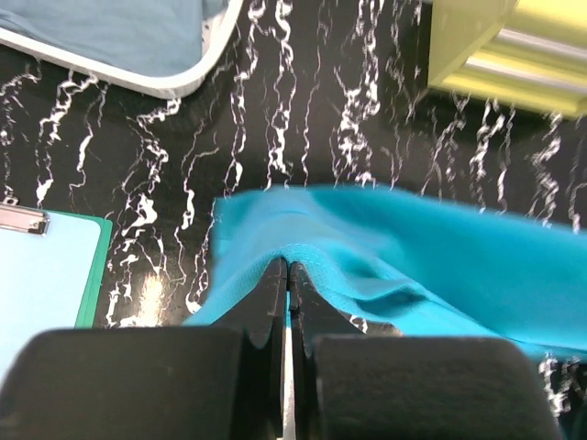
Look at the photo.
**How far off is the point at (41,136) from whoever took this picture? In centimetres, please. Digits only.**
44.6

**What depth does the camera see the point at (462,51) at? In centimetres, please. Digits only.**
47.5

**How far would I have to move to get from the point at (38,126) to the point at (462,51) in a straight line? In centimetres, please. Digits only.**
56.0

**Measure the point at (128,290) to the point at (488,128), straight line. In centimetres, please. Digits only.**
58.0

